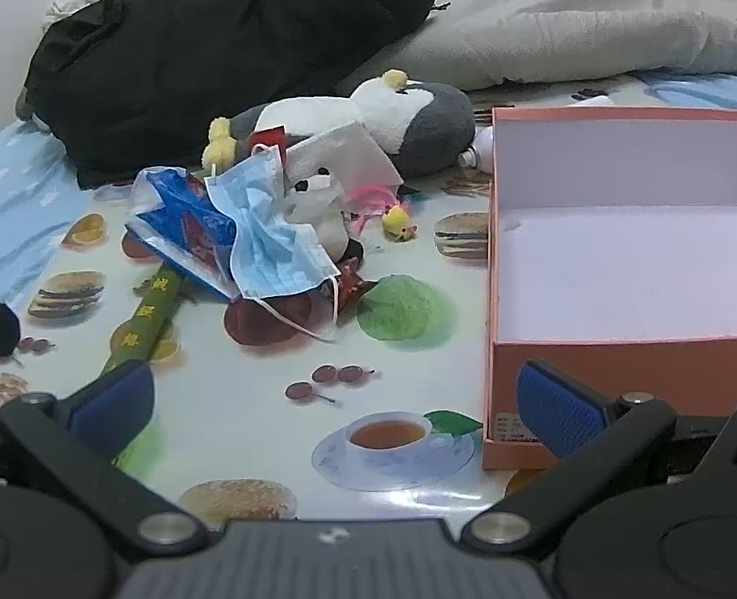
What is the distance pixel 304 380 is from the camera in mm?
460

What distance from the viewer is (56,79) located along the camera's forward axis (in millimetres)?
728

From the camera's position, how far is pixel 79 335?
0.526m

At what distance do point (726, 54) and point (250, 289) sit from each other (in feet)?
2.955

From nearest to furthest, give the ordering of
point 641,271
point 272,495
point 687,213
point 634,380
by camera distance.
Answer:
1. point 634,380
2. point 272,495
3. point 641,271
4. point 687,213

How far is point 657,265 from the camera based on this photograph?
1.657 ft

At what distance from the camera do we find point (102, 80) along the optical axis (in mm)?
728

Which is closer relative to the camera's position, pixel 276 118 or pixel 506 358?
pixel 506 358

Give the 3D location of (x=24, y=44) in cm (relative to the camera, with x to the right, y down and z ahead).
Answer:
(-122.2, -87.5, 159.9)

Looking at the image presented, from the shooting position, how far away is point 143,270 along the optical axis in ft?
1.980

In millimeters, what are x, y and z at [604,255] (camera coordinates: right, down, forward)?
(234, -38, 528)

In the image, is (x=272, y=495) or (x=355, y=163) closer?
(x=272, y=495)

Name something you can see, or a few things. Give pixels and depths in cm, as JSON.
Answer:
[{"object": "orange box", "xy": [702, 346], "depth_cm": 27.6}]

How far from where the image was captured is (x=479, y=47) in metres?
0.765

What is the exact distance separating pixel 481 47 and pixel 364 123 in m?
0.275

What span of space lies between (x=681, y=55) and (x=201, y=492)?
0.942 m

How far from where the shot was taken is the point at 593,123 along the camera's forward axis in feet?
1.747

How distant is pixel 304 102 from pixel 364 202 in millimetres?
146
